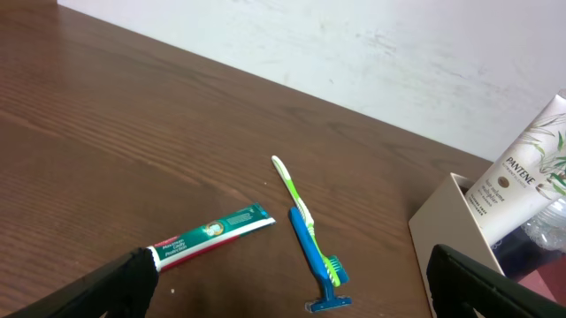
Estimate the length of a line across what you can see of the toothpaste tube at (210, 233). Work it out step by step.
True size ≈ 2.1 cm
Edges: (207, 224), (216, 246)
Size in the image = √((216 - 207)² + (246 - 224)²) = 24 px
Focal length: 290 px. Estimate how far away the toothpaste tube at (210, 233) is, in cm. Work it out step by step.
Distance = focal length · true size / size in the image = 290 · 2.1 / 24 = 25.4 cm
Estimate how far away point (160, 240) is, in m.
0.256
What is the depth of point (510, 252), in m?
0.289
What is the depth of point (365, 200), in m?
0.389
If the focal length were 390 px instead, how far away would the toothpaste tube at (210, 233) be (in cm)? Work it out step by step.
Distance = focal length · true size / size in the image = 390 · 2.1 / 24 = 34.1 cm
